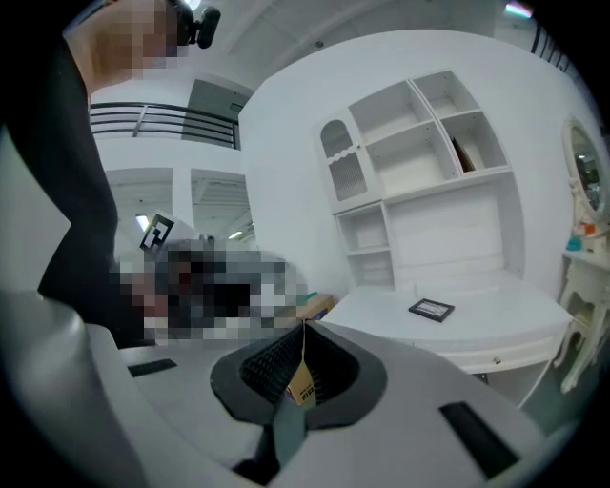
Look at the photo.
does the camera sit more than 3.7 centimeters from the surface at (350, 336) yes
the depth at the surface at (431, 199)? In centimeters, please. 68.8
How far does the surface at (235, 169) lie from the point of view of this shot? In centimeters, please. 187.6
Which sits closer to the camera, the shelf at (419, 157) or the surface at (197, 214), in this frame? shelf at (419, 157)
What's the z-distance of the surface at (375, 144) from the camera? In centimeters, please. 65.5
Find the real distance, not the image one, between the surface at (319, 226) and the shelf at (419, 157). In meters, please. 0.896
